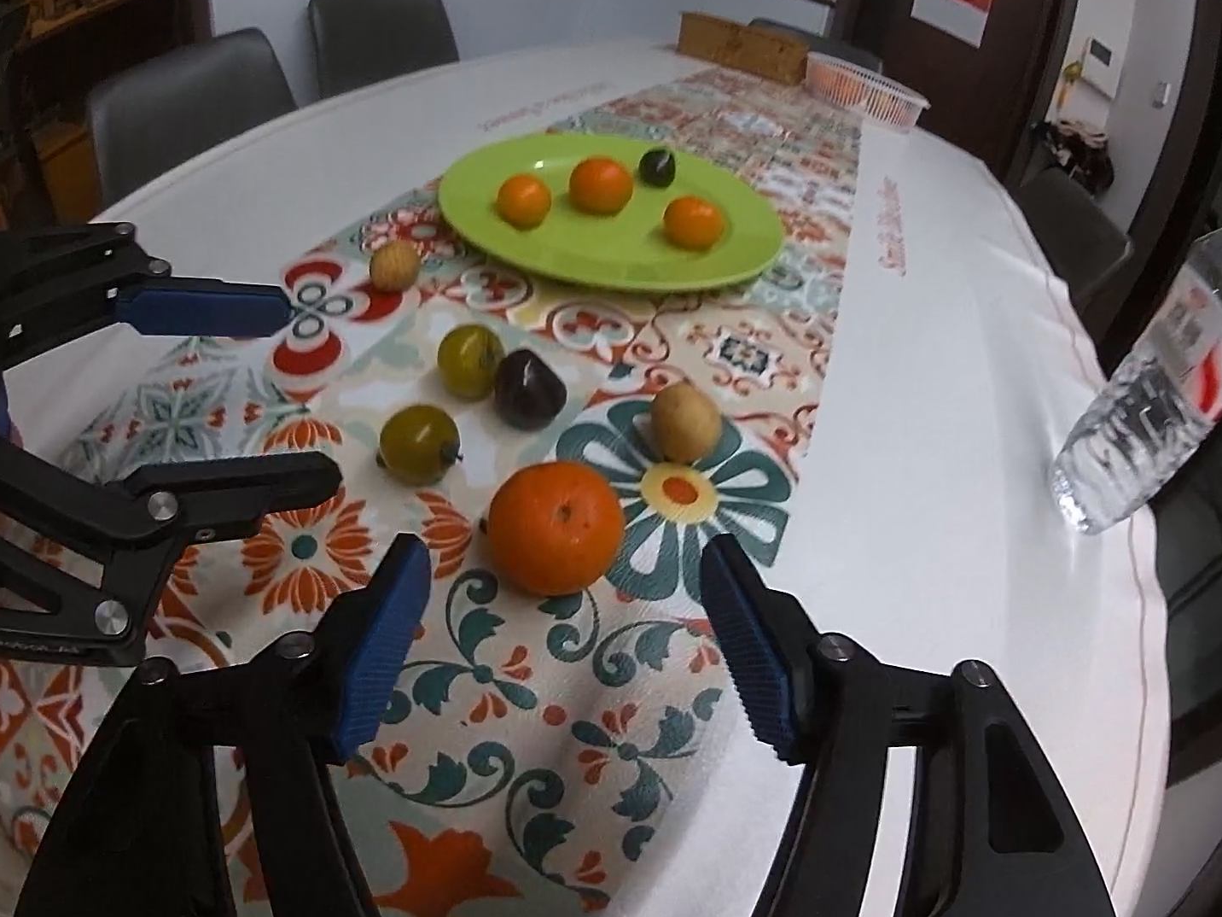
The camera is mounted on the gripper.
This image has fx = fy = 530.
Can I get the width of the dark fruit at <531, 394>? 1.1 in
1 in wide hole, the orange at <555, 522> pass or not no
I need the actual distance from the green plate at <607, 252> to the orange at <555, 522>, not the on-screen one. 7.4 in
